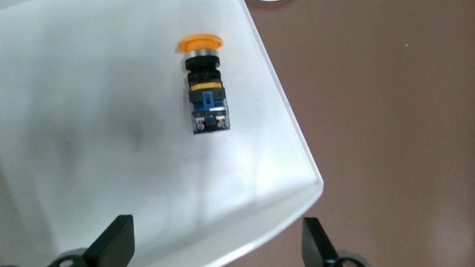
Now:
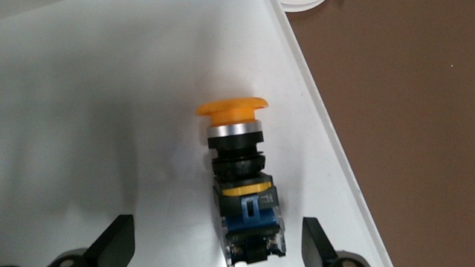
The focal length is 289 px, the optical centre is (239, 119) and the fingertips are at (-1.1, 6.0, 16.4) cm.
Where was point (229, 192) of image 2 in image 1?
[195, 87]
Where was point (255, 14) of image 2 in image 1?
out of view
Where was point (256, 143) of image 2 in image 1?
[212, 63]
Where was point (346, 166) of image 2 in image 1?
[281, 90]
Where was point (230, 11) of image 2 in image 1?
out of view
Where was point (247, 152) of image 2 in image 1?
[207, 68]
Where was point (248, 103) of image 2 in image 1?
[209, 37]
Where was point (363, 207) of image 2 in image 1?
[291, 115]
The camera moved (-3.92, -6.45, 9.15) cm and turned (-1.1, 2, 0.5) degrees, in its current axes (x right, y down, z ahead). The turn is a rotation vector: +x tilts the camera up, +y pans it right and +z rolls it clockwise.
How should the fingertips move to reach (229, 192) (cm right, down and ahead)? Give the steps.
Match in image 1: (195, 87)
Lens distortion: small
With the camera's turn undone = (195, 87) rotated by (1.1, -2, -0.5) degrees = (184, 82)
Disparity in y = 82 − 192 = -110 px
Pixels from centre = 82 − 119 = -37 px
Depth = (focal length × move down − pixels from centre × move ahead) ÷ disparity = (289 × (-6.45) − (-37) × 9.15) ÷ (-110) = (-1864.05 − (-338.55)) ÷ (-110) = -1525.5 ÷ (-110) = 13.9 cm
Right of the camera = (x − centre x) × depth ÷ focal length = (229 − 239) × 13.9 ÷ 289 = -0.5 cm
Down from the camera = (y − centre y) × depth ÷ focal length = (192 − 119) × 13.9 ÷ 289 = 3.5 cm
From the fingertips = (right, down, depth) − fingertips = (-0.5, 3.5, 13.9) − (-1.1, 6.0, 16.4) = (0.6, -2.5, -2.5) cm
Between the fingers? no
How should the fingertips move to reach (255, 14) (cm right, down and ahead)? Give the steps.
Match in image 1: out of view, so can't triangulate
Depth ≈ 18.2 cm
Right of the camera = (x − centre x) × depth ÷ focal length = (255 − 239) × 18.2 ÷ 289 = 1.0 cm
Down from the camera = (y − centre y) × depth ÷ focal length = (14 − 119) × 18.2 ÷ 289 = -6.6 cm
From the fingertips = (right, down, depth) − fingertips = (1.0, -6.6, 18.2) − (-1.1, 6.0, 16.4) = (2.1, -12.6, 1.8) cm
Between the fingers? no
